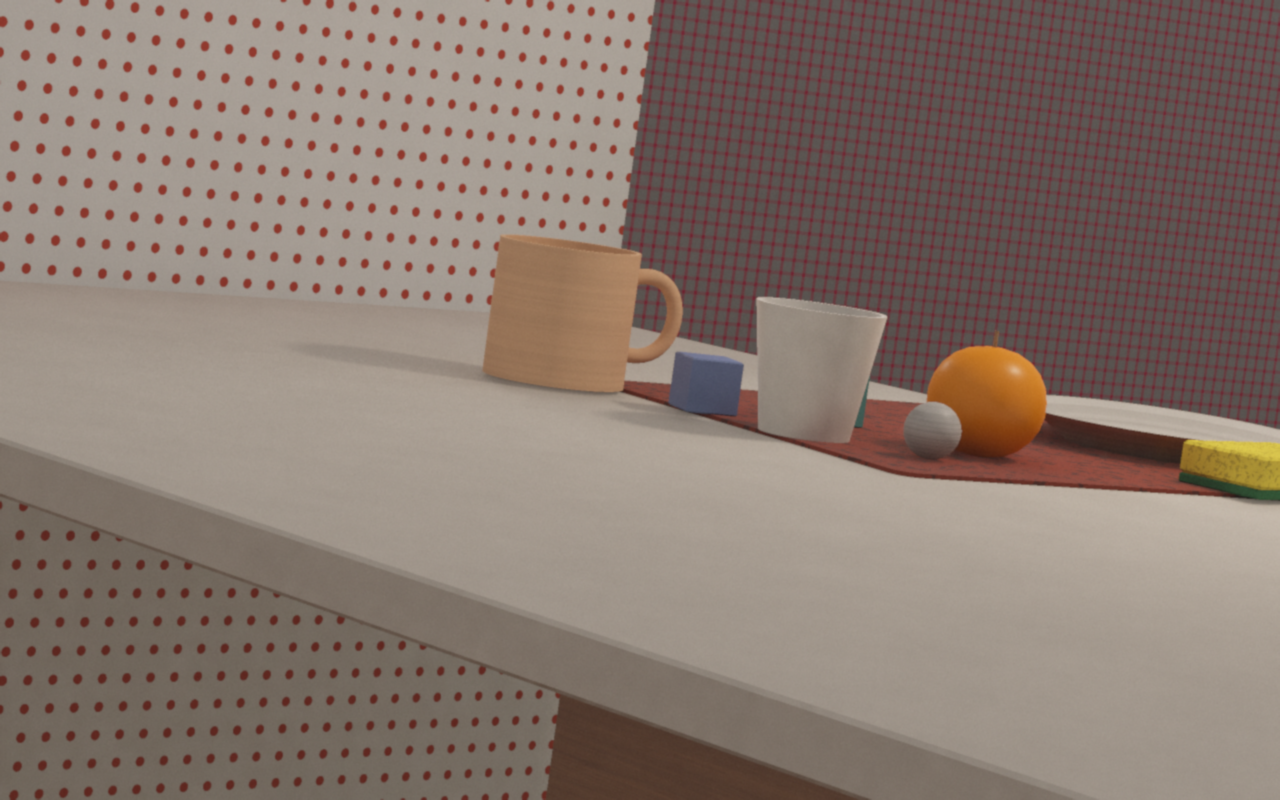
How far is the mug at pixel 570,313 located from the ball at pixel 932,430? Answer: 0.26m.
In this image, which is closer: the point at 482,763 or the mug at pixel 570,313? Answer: The mug at pixel 570,313.
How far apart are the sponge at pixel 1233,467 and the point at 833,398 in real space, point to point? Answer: 0.25m.
